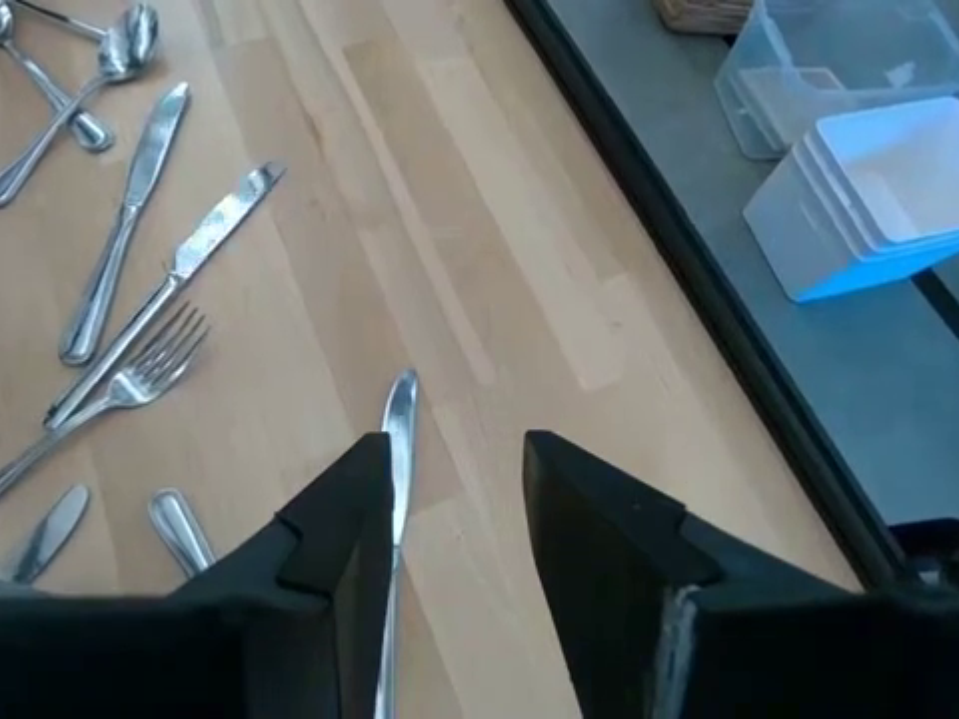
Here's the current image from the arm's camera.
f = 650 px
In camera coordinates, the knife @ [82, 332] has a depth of 38.0 cm.
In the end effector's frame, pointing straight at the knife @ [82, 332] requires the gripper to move down.
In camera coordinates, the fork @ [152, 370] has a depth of 37.6 cm.
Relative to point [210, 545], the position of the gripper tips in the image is higher.
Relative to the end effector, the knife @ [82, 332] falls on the left.
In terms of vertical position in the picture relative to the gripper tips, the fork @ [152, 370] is further up.
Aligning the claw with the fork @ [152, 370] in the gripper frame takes 15.2 cm left and 8.5 cm down.
